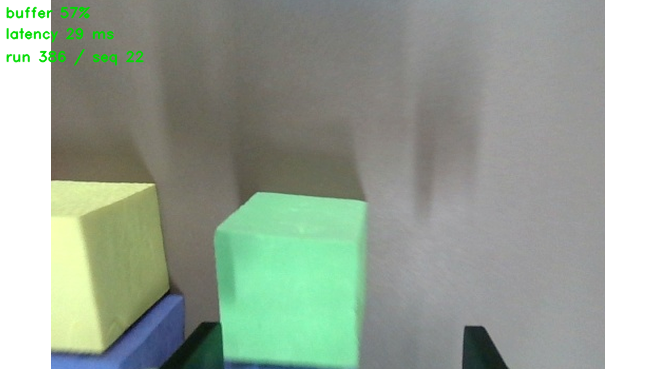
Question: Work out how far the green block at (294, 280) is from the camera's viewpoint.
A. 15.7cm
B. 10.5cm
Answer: A

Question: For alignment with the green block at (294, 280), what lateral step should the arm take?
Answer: 1.9cm left

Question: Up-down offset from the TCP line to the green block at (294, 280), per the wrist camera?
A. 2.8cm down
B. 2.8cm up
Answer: B

